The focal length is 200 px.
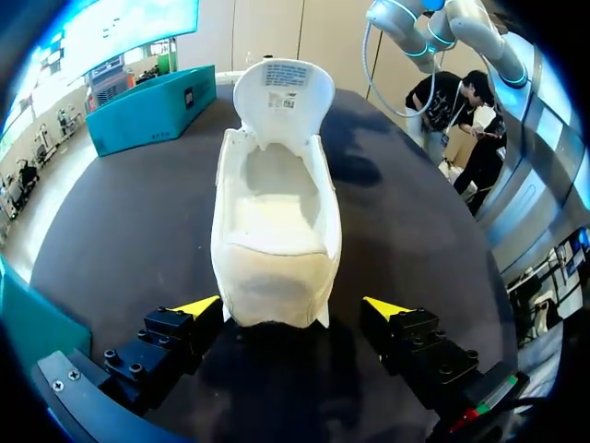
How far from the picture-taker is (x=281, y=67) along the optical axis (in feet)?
0.346

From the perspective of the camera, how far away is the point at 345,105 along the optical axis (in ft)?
1.915

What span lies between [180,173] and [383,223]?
1.057 feet

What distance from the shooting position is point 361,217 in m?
0.247

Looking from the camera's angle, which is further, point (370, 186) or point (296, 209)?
point (370, 186)

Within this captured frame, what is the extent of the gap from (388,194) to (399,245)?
0.101m

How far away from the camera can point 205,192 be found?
25.3 cm

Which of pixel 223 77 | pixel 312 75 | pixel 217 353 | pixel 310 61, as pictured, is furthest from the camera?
pixel 310 61

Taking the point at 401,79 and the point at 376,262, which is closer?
the point at 376,262

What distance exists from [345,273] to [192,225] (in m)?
0.185

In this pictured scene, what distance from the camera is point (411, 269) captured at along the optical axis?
20.2 centimetres

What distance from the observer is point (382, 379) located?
12.5 centimetres

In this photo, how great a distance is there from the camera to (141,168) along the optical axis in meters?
0.284

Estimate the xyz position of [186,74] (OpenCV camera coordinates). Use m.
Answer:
(-0.256, -0.365, 0.309)

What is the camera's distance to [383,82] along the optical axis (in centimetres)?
153.0

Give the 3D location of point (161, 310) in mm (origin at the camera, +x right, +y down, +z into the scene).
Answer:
(-57, 37, 65)

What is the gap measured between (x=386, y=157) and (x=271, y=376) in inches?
16.66
